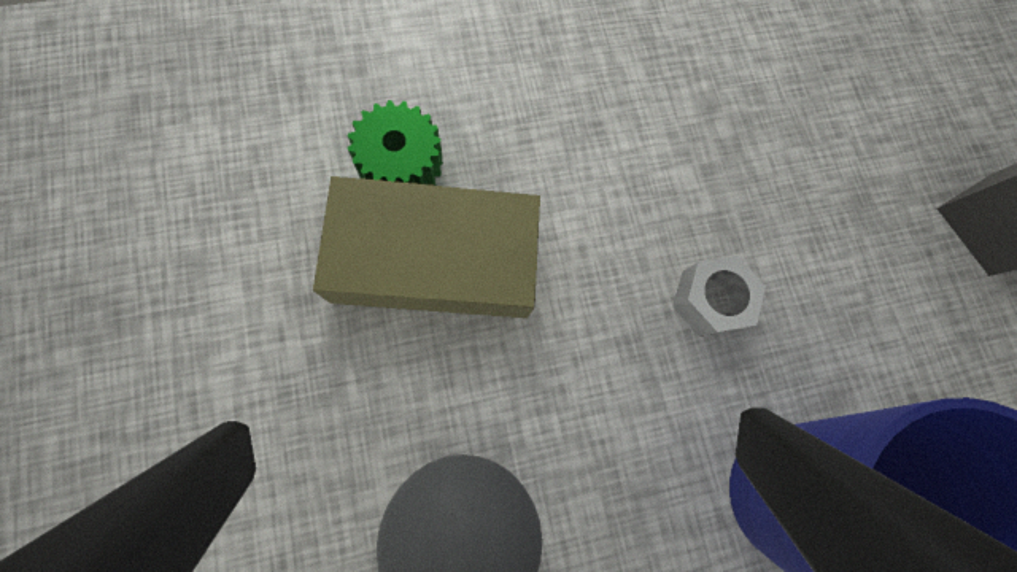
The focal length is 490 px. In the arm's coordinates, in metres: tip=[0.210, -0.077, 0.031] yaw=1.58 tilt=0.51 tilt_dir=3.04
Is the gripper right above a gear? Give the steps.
Gear: pixel (393, 135)
Spot straight below the gripper: (482, 421)
Offset right in the picture ~ -0.039 m
Offset up in the picture ~ 0.126 m
Picture right, in the arm's axes = (cos(yaw), sin(yaw)) = (cos(1.58), sin(1.58)) = (-0.009, 1.000)
Picture up, in the arm's axes = (-sin(yaw), cos(yaw)) = (-1.000, -0.009)
Move = offset right * picture right + offset up * picture up = -0.039 * (-0.009, 1.000) + 0.126 * (-1.000, -0.009) = (-0.126, -0.040) m
Goal = tip + move = (0.210, -0.077) + (-0.126, -0.040) = (0.084, -0.117) m
Length of the move = sqrt((-0.126)**2 + (-0.040)**2) = 0.132 m
Lined up (within 0.02 m)? 0.132 >= 0.02, so no
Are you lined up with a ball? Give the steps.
Ball: pixel (460, 520)
Spot straight below the gripper: (482, 421)
Offset right in the picture ~ -0.008 m
Offset up in the picture ~ -0.027 m
Picture right, in the arm's axes = (cos(yaw), sin(yaw)) = (cos(1.58), sin(1.58)) = (-0.009, 1.000)
Picture up, in the arm's axes = (-sin(yaw), cos(yaw)) = (-1.000, -0.009)
Move = offset right * picture right + offset up * picture up = -0.008 * (-0.009, 1.000) + (-0.027) * (-1.000, -0.009) = (0.027, -0.008) m
Goal = tip + move = (0.210, -0.077) + (0.027, -0.008) = (0.237, -0.085) m
Length of the move = sqrt(0.027**2 + (-0.008)**2) = 0.028 m
Lined up (within 0.02 m)? 0.028 >= 0.02, so no
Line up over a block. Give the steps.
Block: pixel (428, 248)
Spot straight below the gripper: (482, 421)
Offset right in the picture ~ -0.021 m
Offset up in the picture ~ 0.069 m
Picture right, in the arm's axes = (cos(yaw), sin(yaw)) = (cos(1.58), sin(1.58)) = (-0.009, 1.000)
Picture up, in the arm's axes = (-sin(yaw), cos(yaw)) = (-1.000, -0.009)
Move = offset right * picture right + offset up * picture up = -0.021 * (-0.009, 1.000) + 0.069 * (-1.000, -0.009) = (-0.069, -0.022) m
Goal = tip + move = (0.210, -0.077) + (-0.069, -0.022) = (0.141, -0.099) m
Length of the move = sqrt((-0.069)**2 + (-0.022)**2) = 0.072 m
Lined up to begin with (within 0.02 m)? 0.072 >= 0.02, so no
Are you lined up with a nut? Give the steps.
Nut: pixel (734, 286)
Spot straight below the gripper: (482, 421)
Offset right in the picture ~ 0.118 m
Offset up in the picture ~ 0.057 m
Picture right, in the arm's axes = (cos(yaw), sin(yaw)) = (cos(1.58), sin(1.58)) = (-0.009, 1.000)
Picture up, in the arm's axes = (-sin(yaw), cos(yaw)) = (-1.000, -0.009)
Move = offset right * picture right + offset up * picture up = 0.118 * (-0.009, 1.000) + 0.057 * (-1.000, -0.009) = (-0.058, 0.117) m
Goal = tip + move = (0.210, -0.077) + (-0.058, 0.117) = (0.152, 0.040) m
Length of the move = sqrt((-0.058)**2 + 0.117**2) = 0.131 m
Lined up (within 0.02 m)? 0.131 >= 0.02, so no
